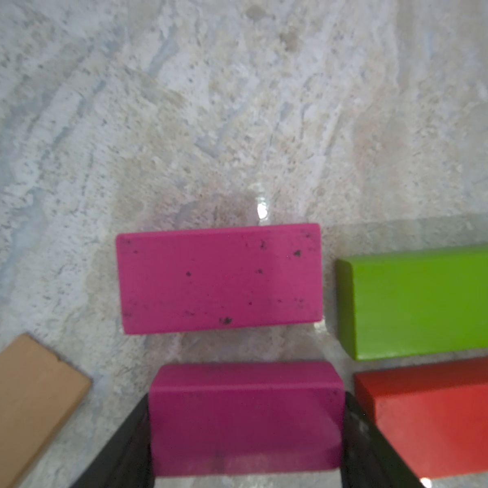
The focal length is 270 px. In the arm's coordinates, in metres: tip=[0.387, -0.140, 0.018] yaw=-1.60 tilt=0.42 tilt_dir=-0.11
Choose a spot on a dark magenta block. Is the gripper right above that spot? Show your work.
Dark magenta block: at (246, 430)
Going straight down, the gripper lands at: (248, 402)
Error right in the picture ≈ -0.002 m
Error up in the picture ≈ -0.001 m
Picture right, in the arm's axes = (cos(yaw), sin(yaw)) = (cos(-1.60), sin(-1.60)) = (-0.029, -1.000)
Picture up, in the arm's axes = (-sin(yaw), cos(yaw)) = (1.000, -0.029)
Move = error right × picture right + error up × picture up = -0.002 × (-0.029, -1.000) + (-0.001) × (1.000, -0.029) = (-0.001, 0.002) m
New position = tip + move = (0.387, -0.140) + (-0.001, 0.002) = (0.386, -0.138) m
Distance to move = √((-0.001)² + 0.002²) = 0.002 m
Lined up (within 0.02 m)? 0.002 < 0.02, so yes
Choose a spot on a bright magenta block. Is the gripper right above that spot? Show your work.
Bright magenta block: at (220, 279)
Going straight down, the gripper lands at: (248, 402)
Error right in the picture ≈ -0.009 m
Error up in the picture ≈ 0.043 m
Picture right, in the arm's axes = (cos(yaw), sin(yaw)) = (cos(-1.60), sin(-1.60)) = (-0.029, -1.000)
Picture up, in the arm's axes = (-sin(yaw), cos(yaw)) = (1.000, -0.029)
Move = error right × picture right + error up × picture up = -0.009 × (-0.029, -1.000) + 0.043 × (1.000, -0.029) = (0.043, 0.008) m
New position = tip + move = (0.387, -0.140) + (0.043, 0.008) = (0.430, -0.132) m
Distance to move = √(0.043² + 0.008²) = 0.044 m
Lined up (within 0.02 m)? 0.044 ≥ 0.02, so no
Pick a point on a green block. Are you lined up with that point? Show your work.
Green block: at (443, 302)
Going straight down, the gripper lands at: (248, 402)
Error right in the picture ≈ 0.060 m
Error up in the picture ≈ 0.035 m
Picture right, in the arm's axes = (cos(yaw), sin(yaw)) = (cos(-1.60), sin(-1.60)) = (-0.029, -1.000)
Picture up, in the arm's axes = (-sin(yaw), cos(yaw)) = (1.000, -0.029)
Move = error right × picture right + error up × picture up = 0.060 × (-0.029, -1.000) + 0.035 × (1.000, -0.029) = (0.033, -0.061) m
New position = tip + move = (0.387, -0.140) + (0.033, -0.061) = (0.420, -0.201) m
Distance to move = √(0.033² + (-0.061)²) = 0.069 m
Lined up (within 0.02 m)? 0.069 ≥ 0.02, so no
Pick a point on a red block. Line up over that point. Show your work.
Red block: at (455, 416)
Going straight down, the gripper lands at: (248, 402)
Error right in the picture ≈ 0.066 m
Error up in the picture ≈ 0.000 m
Picture right, in the arm's axes = (cos(yaw), sin(yaw)) = (cos(-1.60), sin(-1.60)) = (-0.029, -1.000)
Picture up, in the arm's axes = (-sin(yaw), cos(yaw)) = (1.000, -0.029)
Move = error right × picture right + error up × picture up = 0.066 × (-0.029, -1.000) + 0.000 × (1.000, -0.029) = (-0.002, -0.066) m
New position = tip + move = (0.387, -0.140) + (-0.002, -0.066) = (0.385, -0.206) m
Distance to move = √((-0.002)² + (-0.066)²) = 0.066 m
Lined up before the move (within 0.02 m)? 0.066 ≥ 0.02, so no
